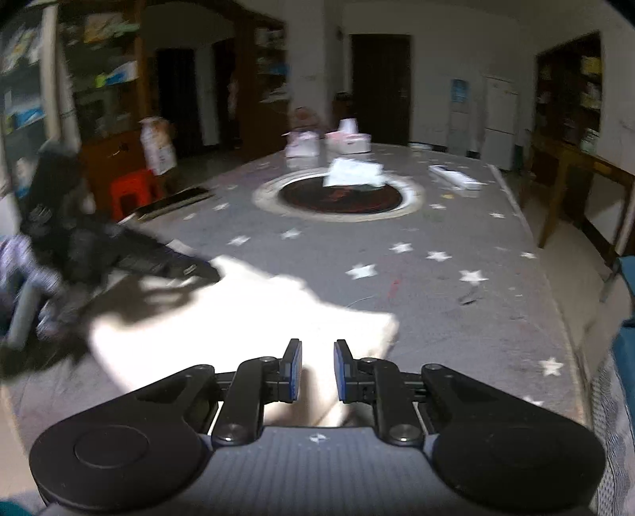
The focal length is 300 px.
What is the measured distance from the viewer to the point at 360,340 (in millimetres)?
197

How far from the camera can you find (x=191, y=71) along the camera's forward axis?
3.78 m

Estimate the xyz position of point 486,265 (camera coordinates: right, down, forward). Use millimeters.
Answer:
(205, -11, 315)

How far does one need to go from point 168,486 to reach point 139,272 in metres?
0.18

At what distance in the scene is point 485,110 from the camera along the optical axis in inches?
130.09

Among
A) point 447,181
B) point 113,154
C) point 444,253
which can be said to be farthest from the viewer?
point 113,154

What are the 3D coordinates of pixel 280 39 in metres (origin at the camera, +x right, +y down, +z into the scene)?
(-0.531, -3.437, 3.271)

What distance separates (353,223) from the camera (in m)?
0.41

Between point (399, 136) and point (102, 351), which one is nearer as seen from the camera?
point (102, 351)

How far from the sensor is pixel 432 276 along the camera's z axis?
11.75 inches

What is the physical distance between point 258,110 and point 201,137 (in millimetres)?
1594

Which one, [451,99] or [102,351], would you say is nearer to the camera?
[102,351]

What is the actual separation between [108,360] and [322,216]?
1.128 feet

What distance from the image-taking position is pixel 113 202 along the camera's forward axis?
1679 mm

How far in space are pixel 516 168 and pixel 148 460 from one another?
16.340 feet

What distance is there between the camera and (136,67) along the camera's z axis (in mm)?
1640

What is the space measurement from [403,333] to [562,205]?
358.7 centimetres

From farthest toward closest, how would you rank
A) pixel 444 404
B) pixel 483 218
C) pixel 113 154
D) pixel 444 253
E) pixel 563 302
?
pixel 113 154
pixel 563 302
pixel 483 218
pixel 444 253
pixel 444 404

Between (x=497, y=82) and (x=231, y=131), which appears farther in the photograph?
(x=231, y=131)

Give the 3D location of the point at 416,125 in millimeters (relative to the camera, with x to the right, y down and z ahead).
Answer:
(1611, -2423, 4178)

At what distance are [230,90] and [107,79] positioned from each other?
7.367 ft

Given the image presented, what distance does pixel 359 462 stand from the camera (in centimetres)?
4.8

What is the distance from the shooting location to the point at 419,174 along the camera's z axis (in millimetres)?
655
